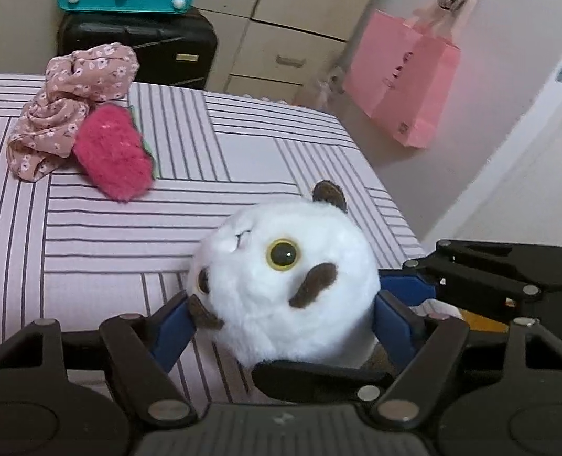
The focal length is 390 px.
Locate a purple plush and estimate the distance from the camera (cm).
Purple plush not found
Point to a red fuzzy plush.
column 115, row 158
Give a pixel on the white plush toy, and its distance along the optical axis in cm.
column 285, row 278, 13 cm
